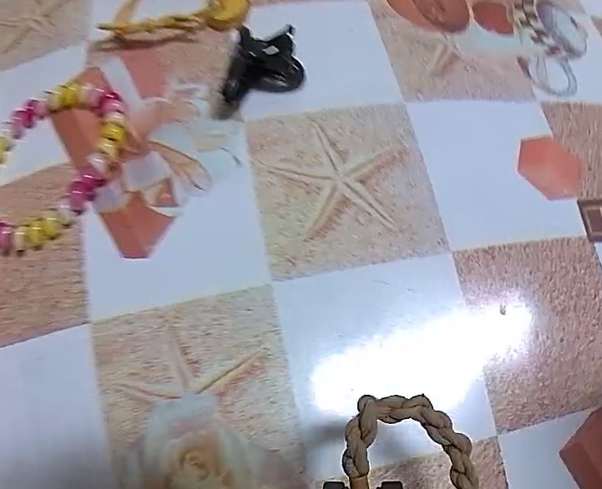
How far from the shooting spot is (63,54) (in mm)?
204

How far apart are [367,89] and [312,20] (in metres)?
0.045

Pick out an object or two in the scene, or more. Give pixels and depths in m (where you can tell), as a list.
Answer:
- yellow hair tie [175,7]
- black hair clip [264,64]: 0.192 m
- table [359,229]: 0.175 m

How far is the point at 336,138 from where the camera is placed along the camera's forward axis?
189 mm

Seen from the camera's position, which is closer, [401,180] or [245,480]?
[245,480]

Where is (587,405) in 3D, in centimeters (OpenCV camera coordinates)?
(10.1, 5.3, 15.5)

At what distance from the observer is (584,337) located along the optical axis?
0.164 metres

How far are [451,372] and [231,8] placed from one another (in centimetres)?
17.4

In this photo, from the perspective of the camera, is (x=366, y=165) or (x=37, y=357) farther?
(x=366, y=165)

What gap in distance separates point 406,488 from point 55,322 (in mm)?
129

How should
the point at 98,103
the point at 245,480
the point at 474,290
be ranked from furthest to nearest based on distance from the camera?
the point at 98,103, the point at 474,290, the point at 245,480

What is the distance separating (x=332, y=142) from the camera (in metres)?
0.188

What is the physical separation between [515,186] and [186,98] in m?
0.130

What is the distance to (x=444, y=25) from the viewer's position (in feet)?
0.709

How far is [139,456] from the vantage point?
0.476 ft

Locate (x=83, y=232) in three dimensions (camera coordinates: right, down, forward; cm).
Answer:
(-7.7, -0.7, 17.2)

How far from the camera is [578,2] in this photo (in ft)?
0.772

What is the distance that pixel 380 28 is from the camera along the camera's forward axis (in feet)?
0.696
